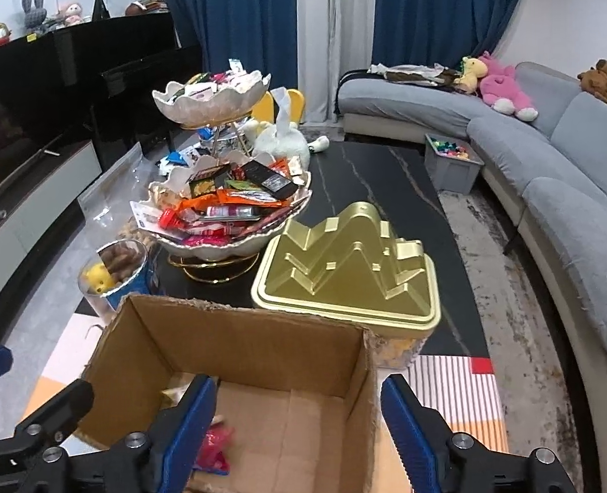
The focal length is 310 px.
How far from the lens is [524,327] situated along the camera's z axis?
857 millimetres

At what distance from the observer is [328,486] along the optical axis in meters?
0.25

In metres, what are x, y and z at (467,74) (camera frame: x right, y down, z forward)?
(1.190, -1.321, 1.797)

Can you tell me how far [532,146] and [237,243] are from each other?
1.48 m

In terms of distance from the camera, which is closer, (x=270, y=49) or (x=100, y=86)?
(x=100, y=86)

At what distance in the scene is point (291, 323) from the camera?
0.25 meters

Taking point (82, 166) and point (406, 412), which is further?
point (82, 166)

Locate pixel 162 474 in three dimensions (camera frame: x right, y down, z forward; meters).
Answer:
(-0.037, 0.058, 0.058)

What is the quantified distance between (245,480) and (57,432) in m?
0.24

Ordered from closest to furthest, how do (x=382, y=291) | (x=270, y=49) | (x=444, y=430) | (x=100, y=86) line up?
(x=444, y=430) → (x=382, y=291) → (x=100, y=86) → (x=270, y=49)

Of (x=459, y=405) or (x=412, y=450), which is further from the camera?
(x=459, y=405)

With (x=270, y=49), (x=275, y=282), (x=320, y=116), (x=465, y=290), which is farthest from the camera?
(x=320, y=116)

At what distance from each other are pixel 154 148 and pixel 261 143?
1844 mm

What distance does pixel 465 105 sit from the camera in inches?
59.69

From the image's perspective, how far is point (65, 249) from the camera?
1.23m

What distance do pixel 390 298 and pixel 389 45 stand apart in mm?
2423

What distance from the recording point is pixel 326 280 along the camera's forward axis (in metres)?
0.30

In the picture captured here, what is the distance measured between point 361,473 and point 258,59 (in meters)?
2.48

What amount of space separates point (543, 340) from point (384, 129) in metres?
1.34

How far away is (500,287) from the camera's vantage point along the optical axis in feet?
3.29

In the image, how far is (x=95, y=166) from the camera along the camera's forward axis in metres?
1.36

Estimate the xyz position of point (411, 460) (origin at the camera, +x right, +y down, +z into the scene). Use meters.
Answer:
(0.035, 0.065, 0.075)

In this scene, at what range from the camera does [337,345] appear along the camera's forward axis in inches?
10.18
